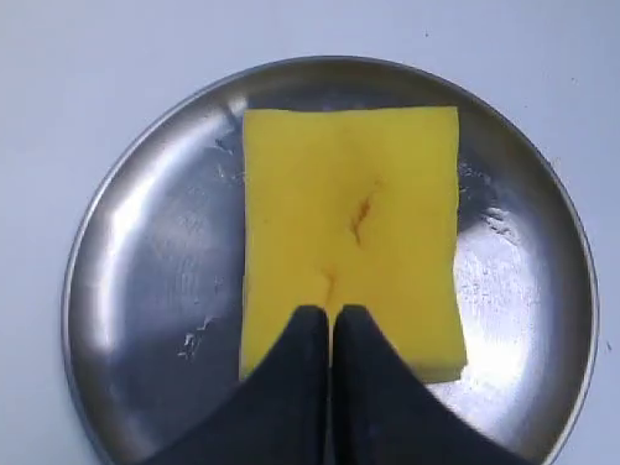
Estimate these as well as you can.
Query: Does the camera see the silver plate near (139, 287) from a shorter distance than the yellow sponge near (350, 238)?
Result: no
Query: Say the depth of point (10, 51).
Result: 38 centimeters
Query: Point (412, 90) — depth?
Result: 34 centimeters
Query: Quick one: depth of point (259, 259)?
Result: 26 centimeters
